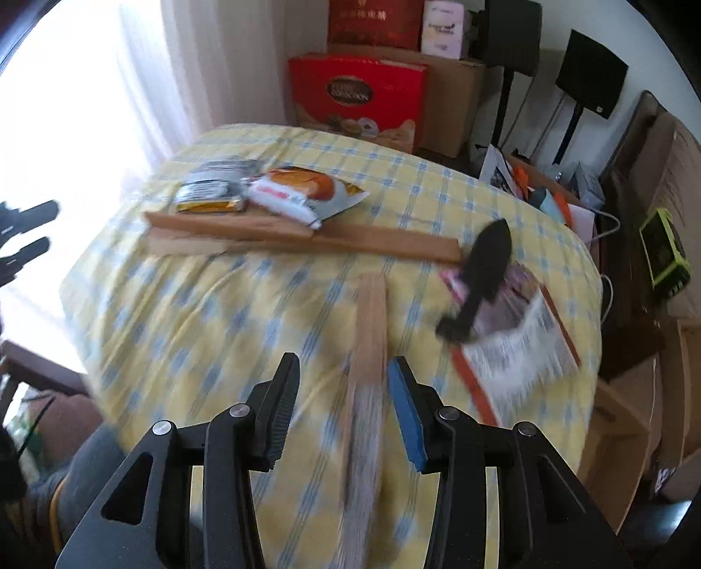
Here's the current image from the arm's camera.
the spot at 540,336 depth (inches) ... 5.4
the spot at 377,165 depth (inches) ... 10.9
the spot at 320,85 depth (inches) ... 19.5
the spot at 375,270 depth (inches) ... 8.0
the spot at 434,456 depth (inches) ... 2.4
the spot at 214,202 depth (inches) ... 9.0
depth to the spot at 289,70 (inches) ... 18.9
